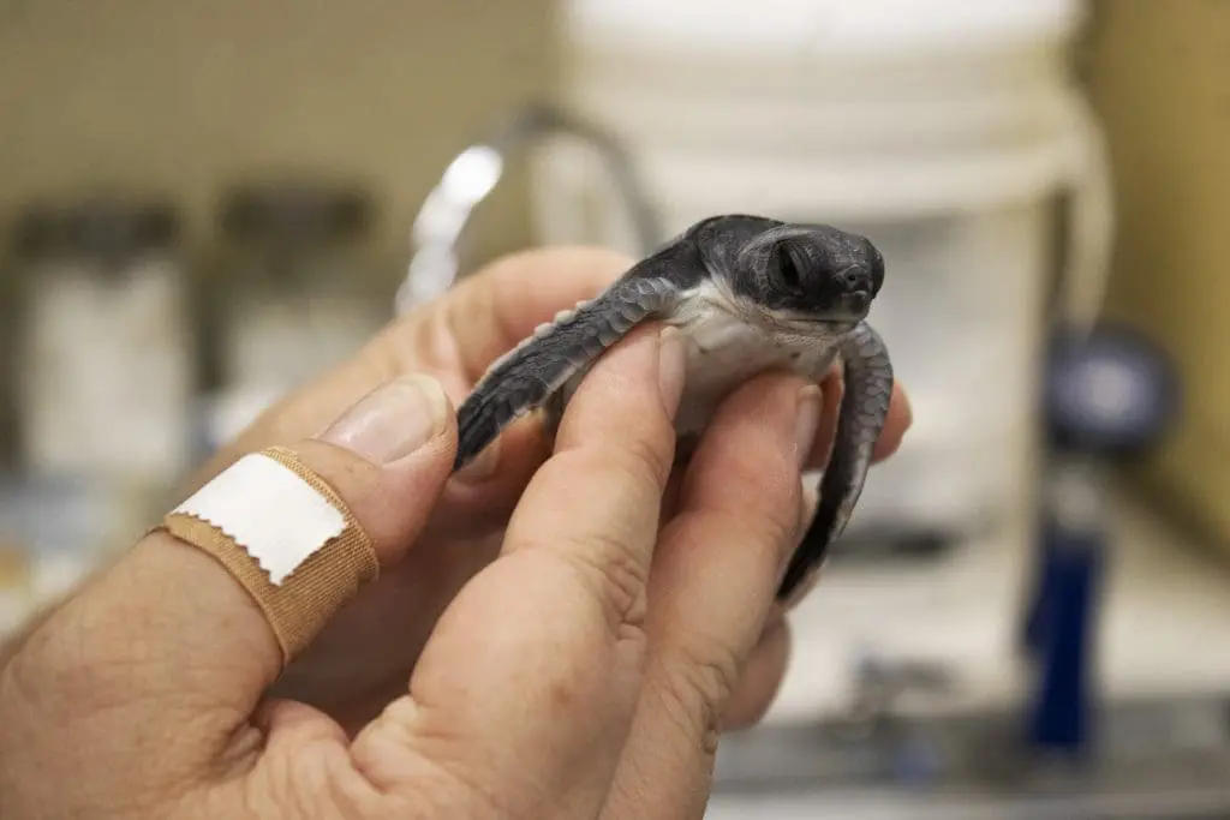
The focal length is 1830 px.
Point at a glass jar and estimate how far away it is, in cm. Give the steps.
Location: (105, 343)
Edges: (100, 198), (109, 478)
Size in pixels = √((109 − 100)² + (478 − 198)²) = 280 px
Real size ≈ 15.0 cm
Depth = focal length × real size ÷ size in pixels = 1830 × 15.0 ÷ 280 = 98.0 cm
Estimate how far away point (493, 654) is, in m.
0.420
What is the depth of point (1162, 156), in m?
1.008
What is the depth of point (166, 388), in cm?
98.7
